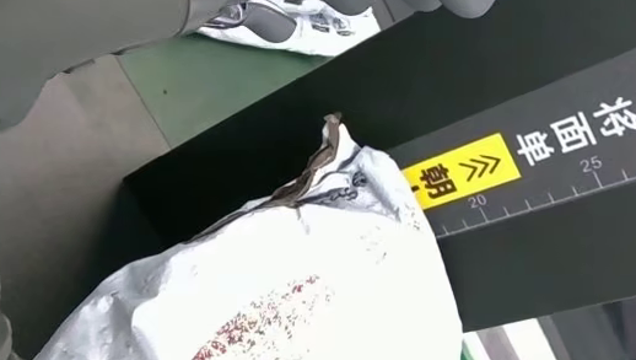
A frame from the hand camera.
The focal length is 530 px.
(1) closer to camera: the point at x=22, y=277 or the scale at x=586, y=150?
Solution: Of the point at x=22, y=277 and the scale at x=586, y=150, the one in front from the camera's view is the scale at x=586, y=150.
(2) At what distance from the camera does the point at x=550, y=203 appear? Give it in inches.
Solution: The range from the camera to the point at x=550, y=203 is 7.4 inches.
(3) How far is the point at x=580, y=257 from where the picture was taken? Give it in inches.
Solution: The point at x=580, y=257 has a depth from the camera of 7.5 inches.
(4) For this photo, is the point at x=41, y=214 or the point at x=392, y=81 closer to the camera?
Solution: From the camera's viewpoint, the closer of the point at x=41, y=214 and the point at x=392, y=81 is the point at x=392, y=81.
